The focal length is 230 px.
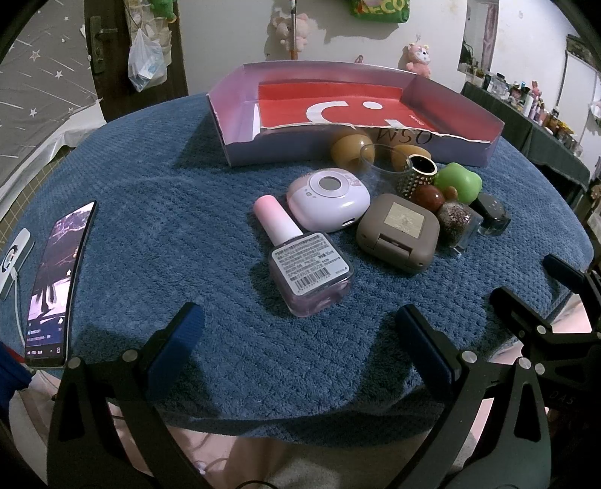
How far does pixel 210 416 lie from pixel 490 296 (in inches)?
7.36

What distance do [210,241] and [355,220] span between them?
0.314 feet

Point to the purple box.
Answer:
(240, 124)

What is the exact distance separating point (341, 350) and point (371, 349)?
0.016m

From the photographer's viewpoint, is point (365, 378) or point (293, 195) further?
point (293, 195)

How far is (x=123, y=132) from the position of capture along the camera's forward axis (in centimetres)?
28.9

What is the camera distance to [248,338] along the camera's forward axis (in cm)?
10.9

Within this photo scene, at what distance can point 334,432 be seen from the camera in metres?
0.084

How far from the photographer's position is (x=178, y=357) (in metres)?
0.079

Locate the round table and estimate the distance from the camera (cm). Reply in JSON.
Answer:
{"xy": [157, 196], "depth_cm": 16.8}

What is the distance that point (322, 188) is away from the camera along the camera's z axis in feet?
0.485

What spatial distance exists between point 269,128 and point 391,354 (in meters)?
0.170

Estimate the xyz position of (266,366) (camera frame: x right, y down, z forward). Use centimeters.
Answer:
(-1.6, 5.8, 10.0)

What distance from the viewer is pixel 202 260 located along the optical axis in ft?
0.448

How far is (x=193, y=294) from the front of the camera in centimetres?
12.3

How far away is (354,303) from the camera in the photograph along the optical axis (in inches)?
4.81

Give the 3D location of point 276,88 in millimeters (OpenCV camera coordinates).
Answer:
(-37, -242, 304)

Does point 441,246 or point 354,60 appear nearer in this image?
point 441,246

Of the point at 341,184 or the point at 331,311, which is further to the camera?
the point at 341,184
